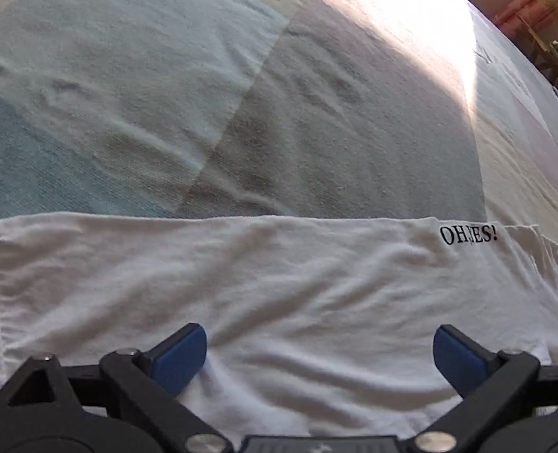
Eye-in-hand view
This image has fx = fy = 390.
Point (265, 370) is at a depth of 6 inches.
In the real scene, the bed at (141, 66) and point (182, 228) are separated by 4 inches, point to point.
The estimated depth of the bed at (141, 66) from the camera is 8 inches.
From the viewpoint of this photo, point (76, 15) is 8 inches away.
The z-distance from the camera to the sleeve at (271, 303) is 7 inches.
Point (239, 89) is at a depth of 9 inches.
Relative to the camera, point (182, 228) sits at a depth of 7 inches.
In this photo, of point (92, 272) and point (288, 117), the one closer to the camera is point (92, 272).
